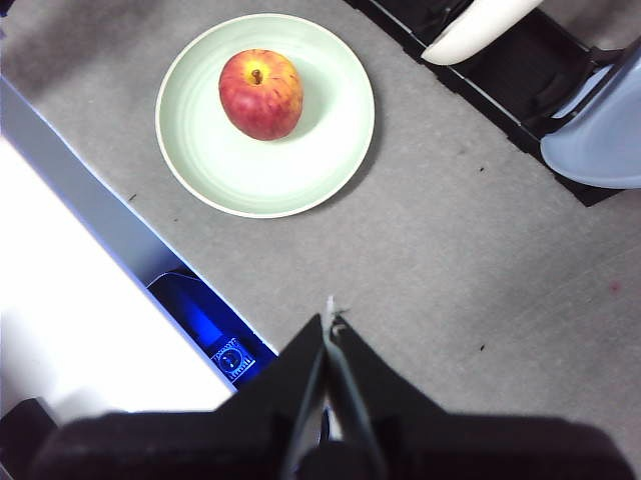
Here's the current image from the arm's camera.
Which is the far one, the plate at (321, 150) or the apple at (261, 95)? My answer is the plate.
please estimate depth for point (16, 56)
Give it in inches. It's roughly 17.7 in from the lens.
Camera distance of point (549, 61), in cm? Point (549, 61) sits about 44.7 cm away.
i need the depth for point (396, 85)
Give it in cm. It's about 44.8 cm away.
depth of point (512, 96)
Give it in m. Approximately 0.440 m.
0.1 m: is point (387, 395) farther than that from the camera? nope
